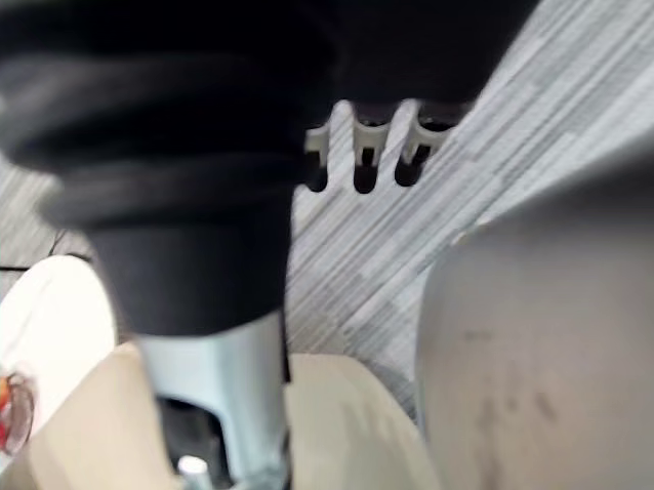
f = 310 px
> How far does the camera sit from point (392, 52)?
Around 6.1 centimetres.
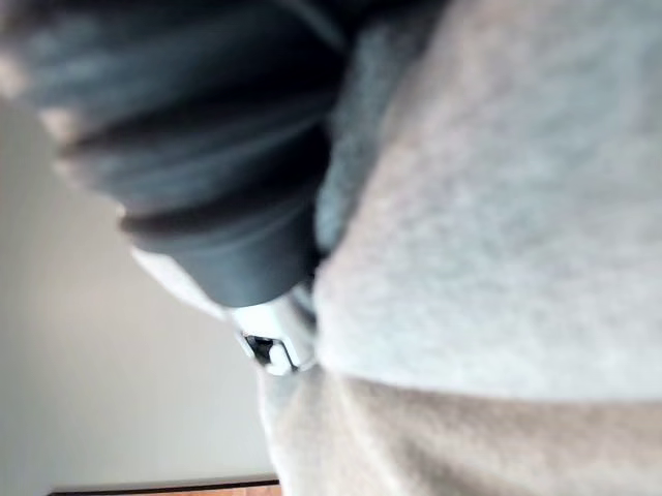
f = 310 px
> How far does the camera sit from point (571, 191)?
Around 6.1 centimetres.
